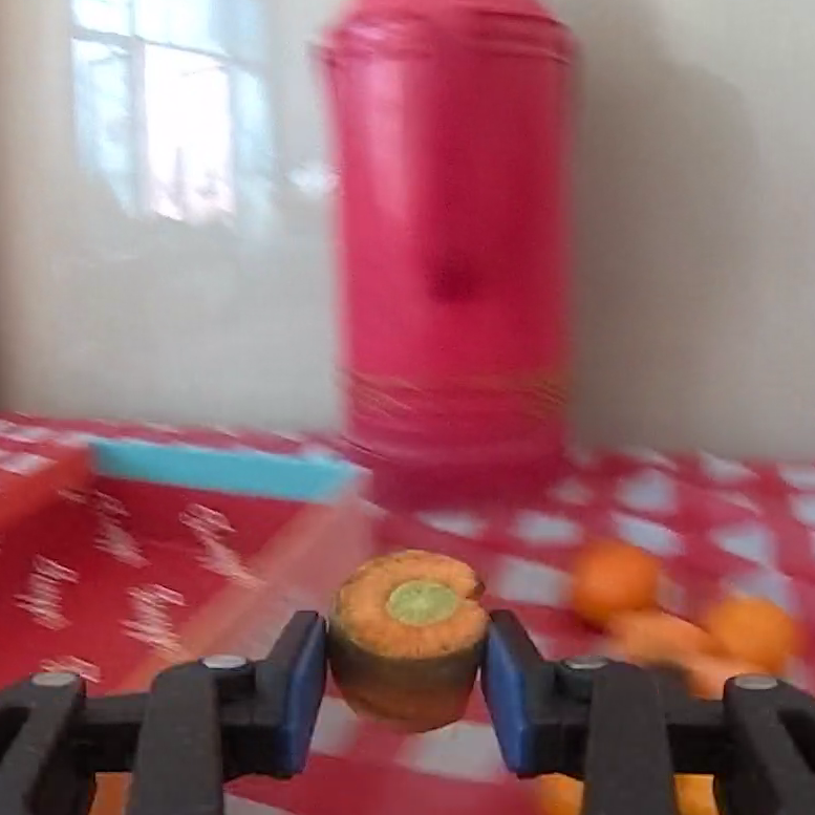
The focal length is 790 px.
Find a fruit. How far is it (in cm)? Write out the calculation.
Pixel: (613, 577)
Opposite edges: (572, 582), (659, 586)
Apparent size = √((659 − 572)² + (586 − 582)²) = 87 px
True size ≈ 3.7 cm
Depth = focal length × true size ÷ apparent size = 790 × 3.7 ÷ 87 = 33.6 cm
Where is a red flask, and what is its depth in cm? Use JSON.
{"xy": [444, 57], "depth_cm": 36.1}
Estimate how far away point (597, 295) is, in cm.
54.0
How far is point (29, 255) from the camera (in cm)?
68.6
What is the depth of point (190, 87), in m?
0.589
